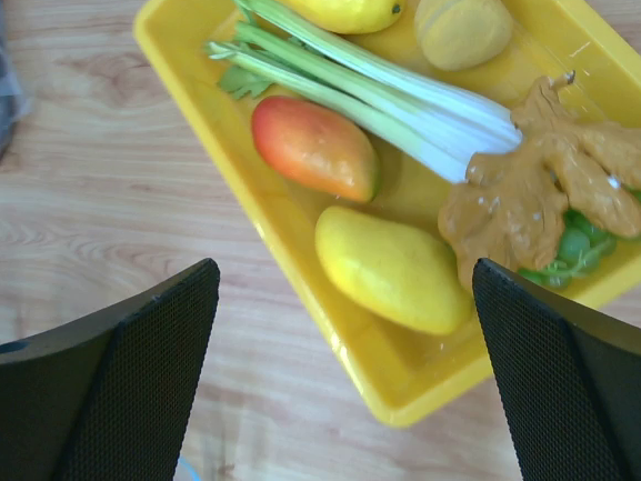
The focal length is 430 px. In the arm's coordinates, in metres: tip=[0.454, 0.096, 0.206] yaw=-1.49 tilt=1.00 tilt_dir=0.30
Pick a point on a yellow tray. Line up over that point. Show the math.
Yellow tray: pixel (404, 372)
Where the gripper would land: (416, 264)
Offset right in the picture ≈ -0.014 m
Offset up in the picture ≈ -0.075 m
Picture right, in the arm's axes = (cos(yaw), sin(yaw)) = (cos(-1.49), sin(-1.49)) = (0.081, -0.997)
Picture up, in the arm's axes = (-sin(yaw), cos(yaw)) = (0.997, 0.081)
Move = offset right × picture right + offset up × picture up = -0.014 × (0.081, -0.997) + (-0.075) × (0.997, 0.081) = (-0.076, 0.008) m
Goal = tip + move = (0.454, 0.096) + (-0.076, 0.008) = (0.378, 0.104) m
Length of the move = √((-0.076)² + 0.008²) = 0.076 m
Already lined up (within 0.02 m)? 0.076 ≥ 0.02, so no
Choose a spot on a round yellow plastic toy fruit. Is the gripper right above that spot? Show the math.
Round yellow plastic toy fruit: pixel (463, 22)
Where the gripper would land: (416, 264)
Offset right in the picture ≈ 0.034 m
Offset up in the picture ≈ 0.152 m
Picture right, in the arm's axes = (cos(yaw), sin(yaw)) = (cos(-1.49), sin(-1.49)) = (0.081, -0.997)
Picture up, in the arm's axes = (-sin(yaw), cos(yaw)) = (0.997, 0.081)
Move = offset right × picture right + offset up × picture up = 0.034 × (0.081, -0.997) + 0.152 × (0.997, 0.081) = (0.154, -0.022) m
Goal = tip + move = (0.454, 0.096) + (0.154, -0.022) = (0.608, 0.074) m
Length of the move = √(0.154² + (-0.022)²) = 0.156 m
Lined up (within 0.02 m)? 0.156 ≥ 0.02, so no
